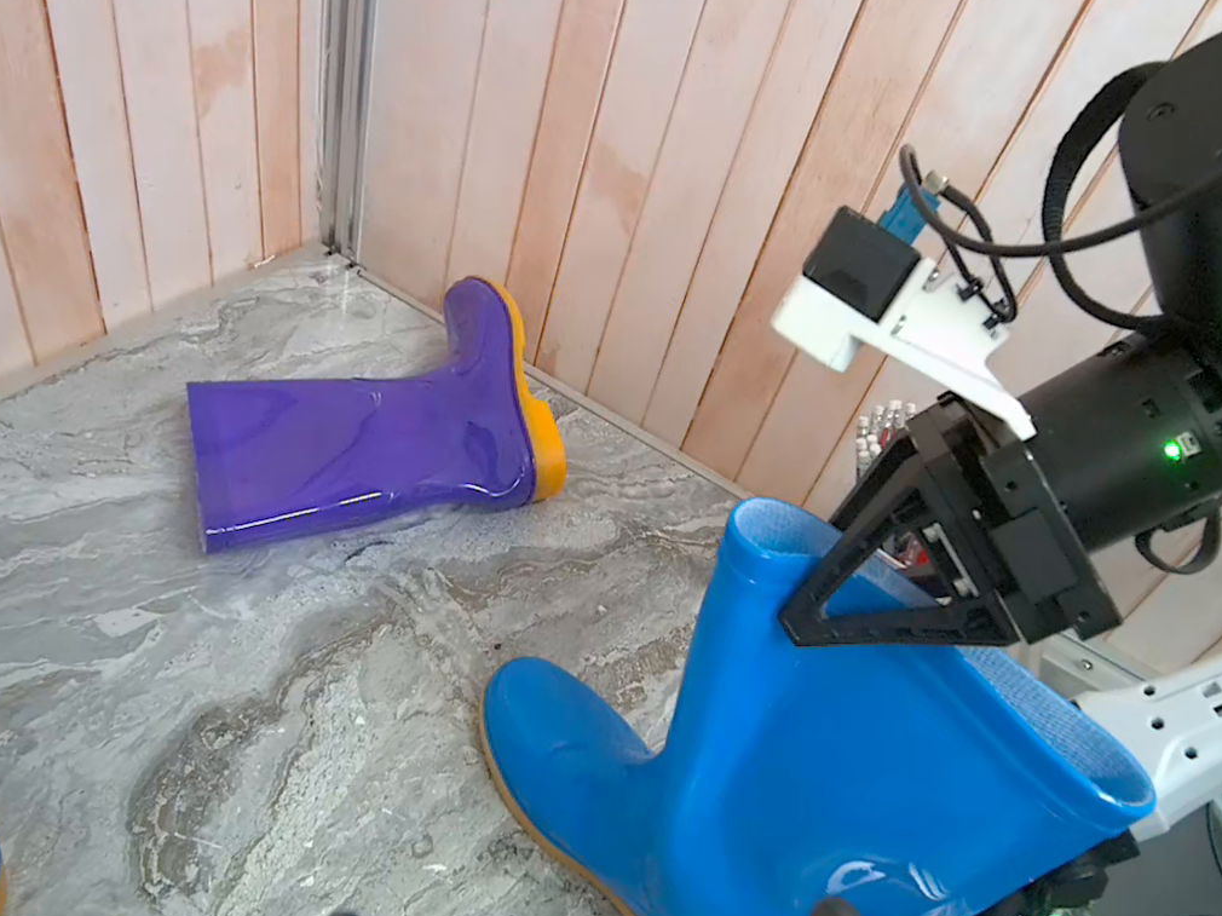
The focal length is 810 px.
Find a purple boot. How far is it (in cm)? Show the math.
Location: (322, 455)
Opposite edges: (192, 436), (526, 386)
Span in pixels = √((526 - 192)² + (436 - 386)²) = 338 px
Physical span ≈ 25.0 cm
Distance = focal length × physical span / span in pixels = 810 × 25.0 / 338 = 59.9 cm
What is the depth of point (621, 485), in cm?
72.5
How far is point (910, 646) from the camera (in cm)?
30.4
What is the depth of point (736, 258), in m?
0.739
